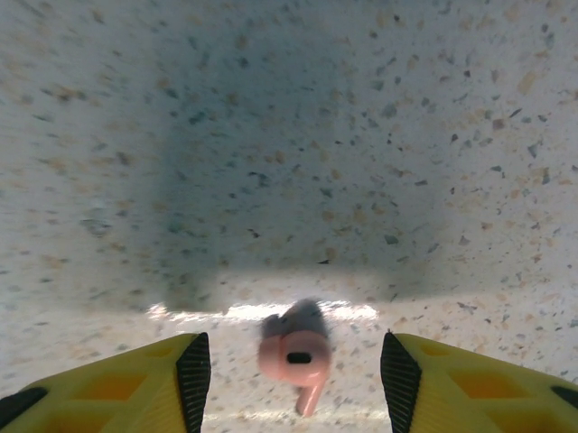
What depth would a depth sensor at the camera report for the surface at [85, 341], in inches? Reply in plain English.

Seen from the camera, the surface at [85, 341] lies at a depth of 4.2in.

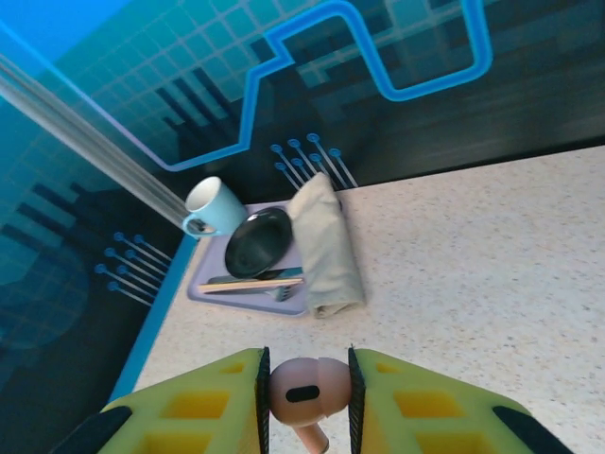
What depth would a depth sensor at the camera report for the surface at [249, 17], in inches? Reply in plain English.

Seen from the camera, the surface at [249, 17] lies at a depth of 17.4in.

